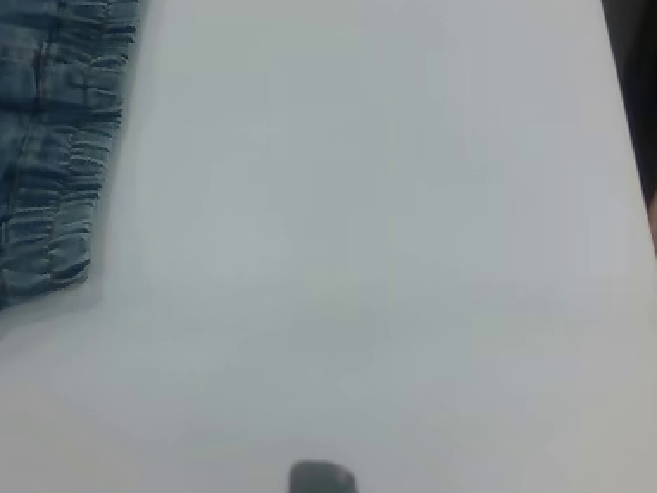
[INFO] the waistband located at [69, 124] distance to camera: 498 millimetres
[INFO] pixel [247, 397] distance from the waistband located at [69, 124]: 161 millimetres
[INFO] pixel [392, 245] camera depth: 493 millimetres
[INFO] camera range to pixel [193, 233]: 488 millimetres
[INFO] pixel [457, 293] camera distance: 482 millimetres
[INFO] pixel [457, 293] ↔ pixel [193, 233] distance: 124 millimetres
